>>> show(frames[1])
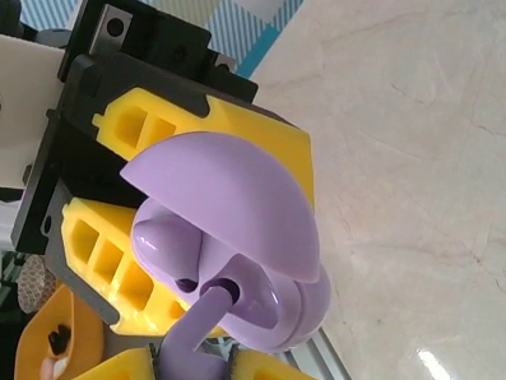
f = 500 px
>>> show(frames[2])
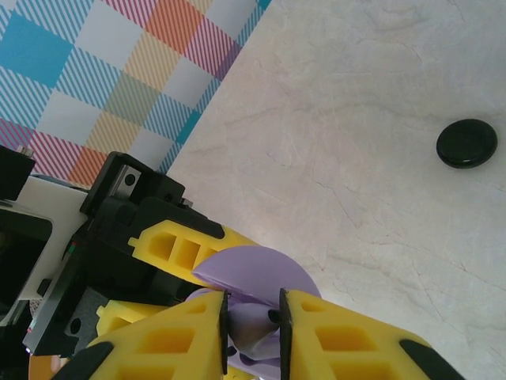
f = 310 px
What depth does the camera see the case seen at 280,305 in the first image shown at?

10.1cm

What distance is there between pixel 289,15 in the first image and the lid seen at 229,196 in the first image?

73.2cm

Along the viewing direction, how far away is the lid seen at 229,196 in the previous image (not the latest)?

9.0cm

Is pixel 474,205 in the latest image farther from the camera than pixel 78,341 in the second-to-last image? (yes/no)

no

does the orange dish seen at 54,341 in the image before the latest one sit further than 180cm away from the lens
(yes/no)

no

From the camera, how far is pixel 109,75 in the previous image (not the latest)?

13.7cm

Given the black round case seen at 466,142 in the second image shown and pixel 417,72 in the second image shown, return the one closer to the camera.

the black round case seen at 466,142 in the second image shown

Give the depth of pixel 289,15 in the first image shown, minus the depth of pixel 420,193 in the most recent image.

44.1cm

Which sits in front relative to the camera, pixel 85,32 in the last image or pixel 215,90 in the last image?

pixel 85,32 in the last image

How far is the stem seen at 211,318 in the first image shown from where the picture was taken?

9.7cm

